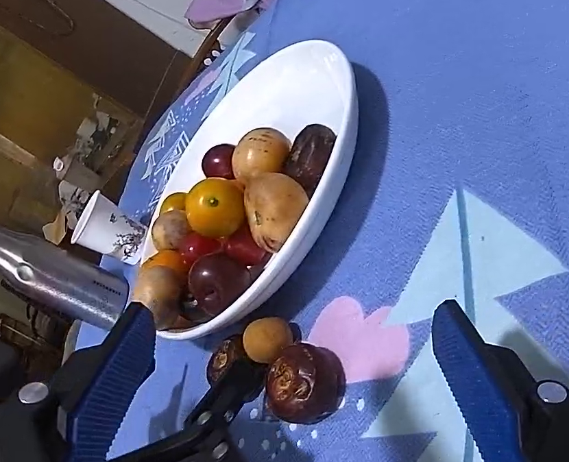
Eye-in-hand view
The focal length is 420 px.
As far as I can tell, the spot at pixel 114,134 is 5 feet from the camera.
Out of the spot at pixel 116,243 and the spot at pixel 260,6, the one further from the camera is the spot at pixel 260,6.
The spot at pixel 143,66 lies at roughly 4 feet from the camera.
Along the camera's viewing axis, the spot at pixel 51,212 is 6 feet out.
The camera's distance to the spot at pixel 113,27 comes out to 4 feet.
